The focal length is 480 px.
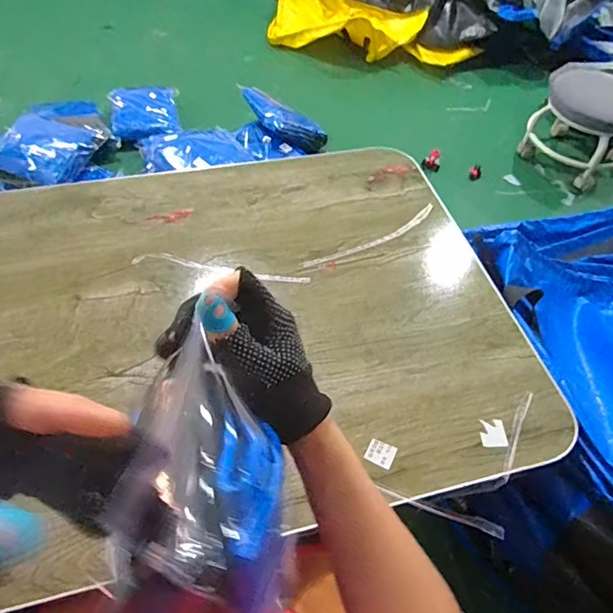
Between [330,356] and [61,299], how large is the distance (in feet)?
1.175

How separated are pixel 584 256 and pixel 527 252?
13.73 inches

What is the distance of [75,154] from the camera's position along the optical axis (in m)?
1.365

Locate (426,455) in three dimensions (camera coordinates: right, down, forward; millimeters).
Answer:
(134, 169, 518)

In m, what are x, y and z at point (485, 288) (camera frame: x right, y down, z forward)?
(0.252, -0.022, 0.669)

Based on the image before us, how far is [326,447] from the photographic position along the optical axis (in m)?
0.327

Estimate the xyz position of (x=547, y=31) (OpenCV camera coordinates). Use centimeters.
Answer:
(91.7, -103.2, 189.4)

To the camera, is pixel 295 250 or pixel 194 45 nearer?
pixel 295 250

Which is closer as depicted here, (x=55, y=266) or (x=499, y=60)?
(x=55, y=266)

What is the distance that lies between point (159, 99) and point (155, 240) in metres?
1.122

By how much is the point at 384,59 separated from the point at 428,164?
0.681 meters

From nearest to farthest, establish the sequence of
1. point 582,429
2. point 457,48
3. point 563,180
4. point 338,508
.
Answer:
point 338,508, point 582,429, point 563,180, point 457,48

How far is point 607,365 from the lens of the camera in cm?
65.4

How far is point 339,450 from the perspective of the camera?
12.96 inches

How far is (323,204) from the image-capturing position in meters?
0.767

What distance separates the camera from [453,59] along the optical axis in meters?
1.995

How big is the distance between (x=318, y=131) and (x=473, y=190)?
20.88 inches

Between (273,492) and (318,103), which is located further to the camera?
(318,103)

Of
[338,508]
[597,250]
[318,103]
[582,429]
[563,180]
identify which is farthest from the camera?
[318,103]

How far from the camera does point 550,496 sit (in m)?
0.561

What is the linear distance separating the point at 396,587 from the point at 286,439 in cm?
12.4

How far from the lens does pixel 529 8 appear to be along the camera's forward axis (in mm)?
1924

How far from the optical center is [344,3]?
2.102 meters
